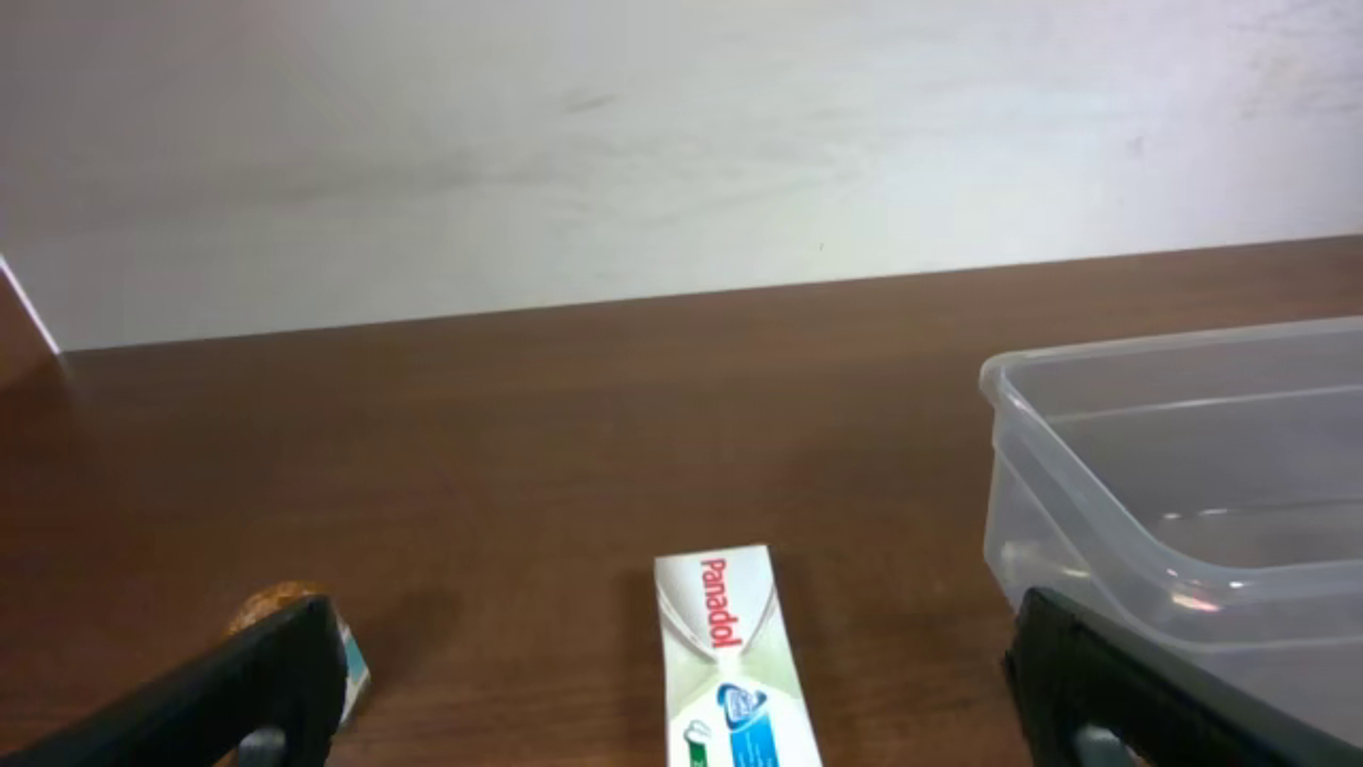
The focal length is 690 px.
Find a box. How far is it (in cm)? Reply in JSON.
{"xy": [735, 699], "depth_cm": 23.9}
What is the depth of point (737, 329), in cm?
54.9
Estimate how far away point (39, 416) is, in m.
0.505
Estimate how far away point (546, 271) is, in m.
0.599
